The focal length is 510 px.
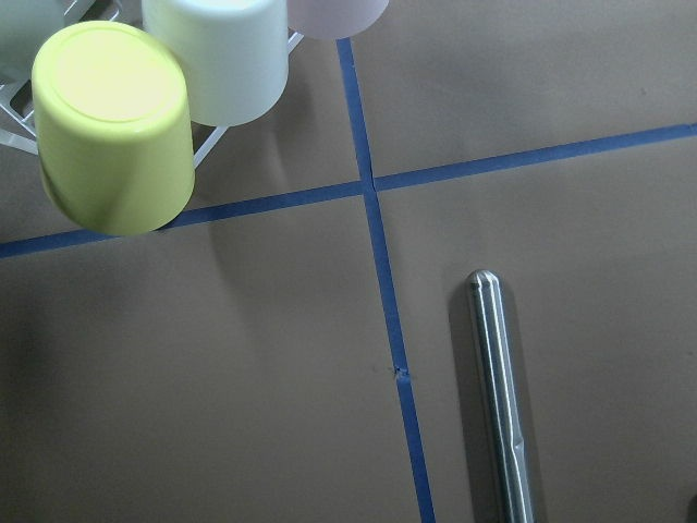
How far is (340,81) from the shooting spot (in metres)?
0.352

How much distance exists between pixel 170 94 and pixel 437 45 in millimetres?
216

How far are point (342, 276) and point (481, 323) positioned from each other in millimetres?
100

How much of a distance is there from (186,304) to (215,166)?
9.8 cm

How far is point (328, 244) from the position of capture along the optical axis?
352mm

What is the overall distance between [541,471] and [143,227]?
12.14 inches

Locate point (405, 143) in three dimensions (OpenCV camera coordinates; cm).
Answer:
(3.9, -8.4, 35.3)

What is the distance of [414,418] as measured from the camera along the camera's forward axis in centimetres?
35.4

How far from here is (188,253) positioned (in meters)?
0.350

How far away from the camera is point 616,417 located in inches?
14.10

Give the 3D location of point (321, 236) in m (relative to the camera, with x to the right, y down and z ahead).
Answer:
(-0.019, -0.019, 0.352)

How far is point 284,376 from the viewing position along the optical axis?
1.155 feet

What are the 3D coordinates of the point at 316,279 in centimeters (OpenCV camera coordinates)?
(-2.3, 1.0, 35.2)

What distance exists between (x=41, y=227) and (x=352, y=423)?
0.830 feet

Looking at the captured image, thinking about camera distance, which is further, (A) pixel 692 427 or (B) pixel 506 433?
(A) pixel 692 427

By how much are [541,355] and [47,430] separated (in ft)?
1.140

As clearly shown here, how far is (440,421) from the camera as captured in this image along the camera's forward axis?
0.355 metres

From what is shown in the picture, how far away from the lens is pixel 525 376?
35.6cm

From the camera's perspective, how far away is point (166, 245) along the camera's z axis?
34.9 cm
